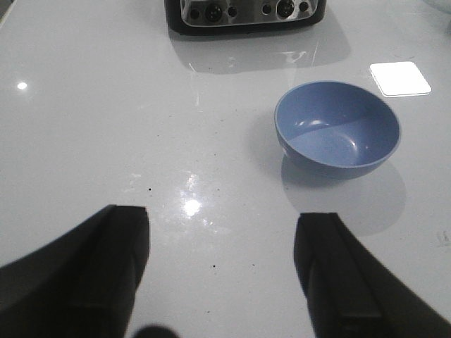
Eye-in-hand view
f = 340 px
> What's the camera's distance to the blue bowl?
434 millimeters
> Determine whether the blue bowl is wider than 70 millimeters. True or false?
True
